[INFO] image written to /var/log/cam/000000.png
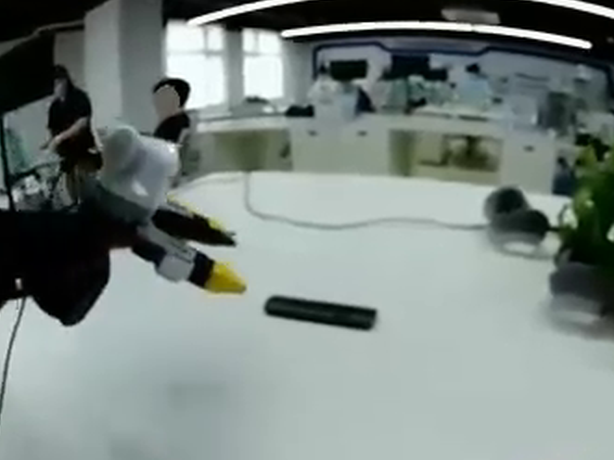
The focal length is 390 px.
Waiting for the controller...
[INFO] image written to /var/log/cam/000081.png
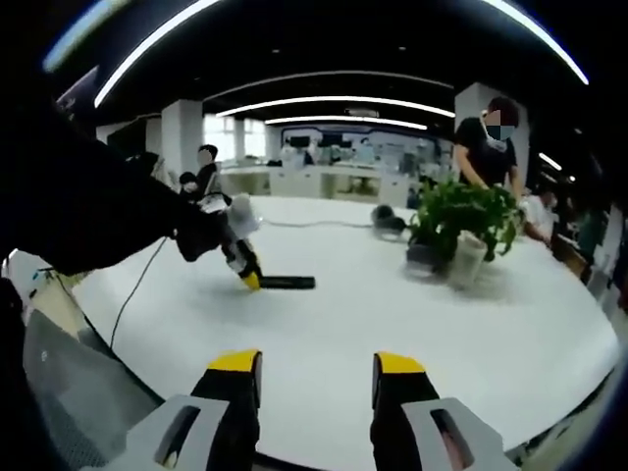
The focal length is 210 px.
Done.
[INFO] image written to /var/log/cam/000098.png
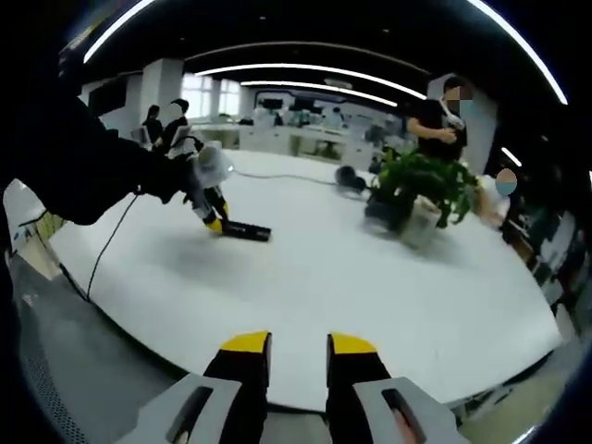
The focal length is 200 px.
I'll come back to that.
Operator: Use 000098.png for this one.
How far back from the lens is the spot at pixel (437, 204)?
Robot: approx. 450 mm
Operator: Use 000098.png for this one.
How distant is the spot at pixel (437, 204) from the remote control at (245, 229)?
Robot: approx. 526 mm
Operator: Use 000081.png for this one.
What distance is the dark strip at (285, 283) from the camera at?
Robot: approx. 456 mm
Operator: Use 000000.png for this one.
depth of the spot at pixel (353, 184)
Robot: approx. 1122 mm
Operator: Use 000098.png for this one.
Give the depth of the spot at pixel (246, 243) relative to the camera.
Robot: approx. 413 mm
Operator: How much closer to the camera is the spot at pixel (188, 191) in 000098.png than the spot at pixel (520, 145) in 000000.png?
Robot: 2087 mm
